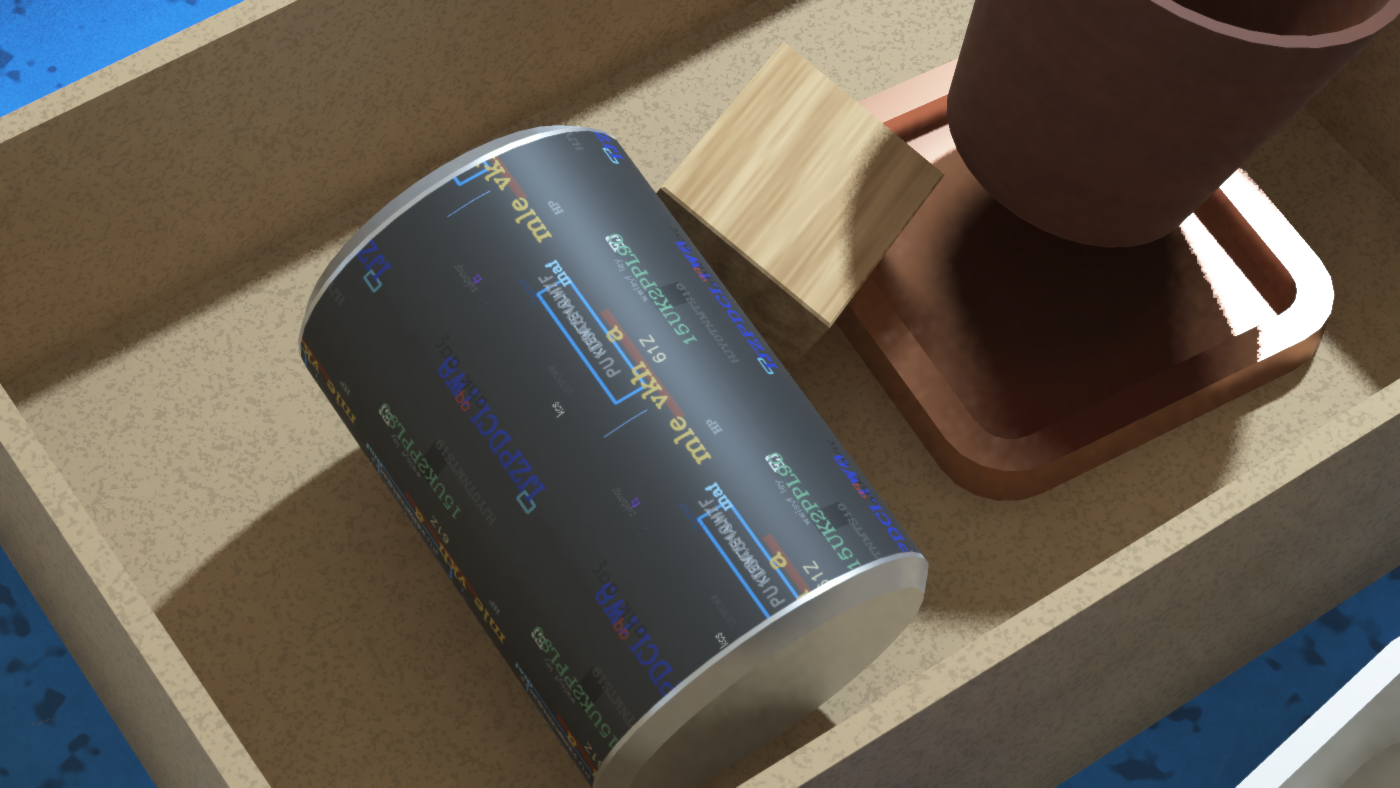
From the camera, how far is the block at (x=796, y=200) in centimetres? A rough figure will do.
About 60 centimeters.
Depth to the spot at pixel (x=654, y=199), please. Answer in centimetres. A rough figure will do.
Approximately 56 centimeters.
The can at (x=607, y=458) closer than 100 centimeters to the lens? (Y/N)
Y
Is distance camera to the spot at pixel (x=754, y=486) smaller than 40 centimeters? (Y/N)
N
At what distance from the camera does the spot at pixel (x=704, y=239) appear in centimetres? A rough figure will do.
About 59 centimeters from the camera.
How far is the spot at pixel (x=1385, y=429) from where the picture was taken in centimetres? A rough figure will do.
Close to 54 centimeters.
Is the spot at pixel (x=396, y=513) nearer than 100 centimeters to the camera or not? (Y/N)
Y
